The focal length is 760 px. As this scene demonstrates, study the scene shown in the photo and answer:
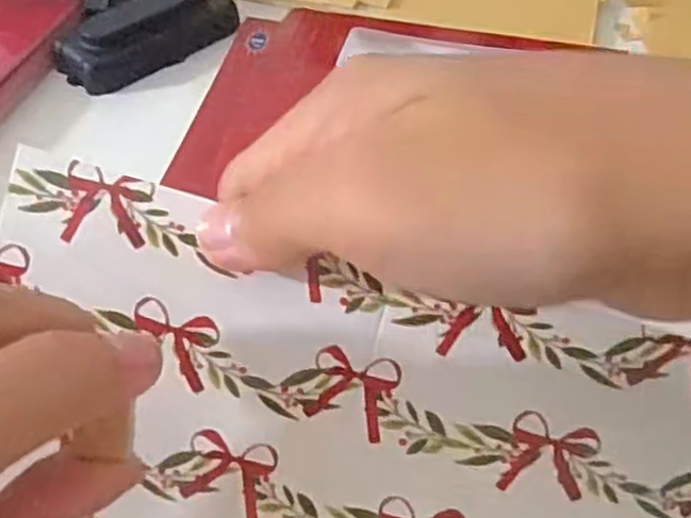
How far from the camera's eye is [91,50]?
42.3 centimetres

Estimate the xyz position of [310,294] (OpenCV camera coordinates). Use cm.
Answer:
(-0.7, 0.7, 16.4)

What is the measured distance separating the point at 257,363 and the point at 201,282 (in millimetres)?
21

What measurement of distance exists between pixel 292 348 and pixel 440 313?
0.108 ft

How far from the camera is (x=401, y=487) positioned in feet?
0.559

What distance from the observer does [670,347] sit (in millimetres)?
161

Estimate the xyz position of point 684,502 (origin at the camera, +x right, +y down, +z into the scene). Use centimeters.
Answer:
(7.4, 5.3, 17.0)

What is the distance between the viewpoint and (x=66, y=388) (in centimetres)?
11.2

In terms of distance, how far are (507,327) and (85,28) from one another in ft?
1.167

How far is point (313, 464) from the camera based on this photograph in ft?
0.560

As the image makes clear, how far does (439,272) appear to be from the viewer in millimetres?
118

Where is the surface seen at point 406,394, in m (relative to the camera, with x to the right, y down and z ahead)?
(0.013, 0.029, 0.166)

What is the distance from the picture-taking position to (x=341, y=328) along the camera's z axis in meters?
0.165

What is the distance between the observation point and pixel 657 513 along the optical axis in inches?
6.69

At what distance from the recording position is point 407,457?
16.9 cm

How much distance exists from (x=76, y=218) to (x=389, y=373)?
0.076m

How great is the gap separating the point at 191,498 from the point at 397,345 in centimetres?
5.8

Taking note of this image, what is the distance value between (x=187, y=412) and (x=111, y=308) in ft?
0.093
